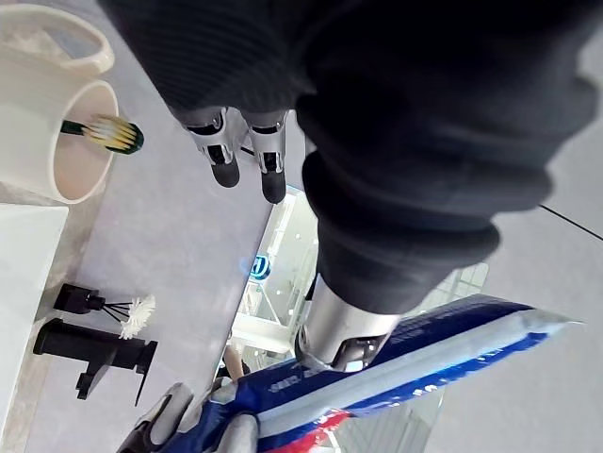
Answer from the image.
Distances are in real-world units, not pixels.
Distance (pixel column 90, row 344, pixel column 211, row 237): 10.1 in
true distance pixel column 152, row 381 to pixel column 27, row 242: 13.0 in
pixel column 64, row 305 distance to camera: 18.4 in
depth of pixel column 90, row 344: 18.3 in
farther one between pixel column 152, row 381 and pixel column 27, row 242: Pixel column 152, row 381
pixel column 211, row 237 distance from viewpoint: 21.9 in
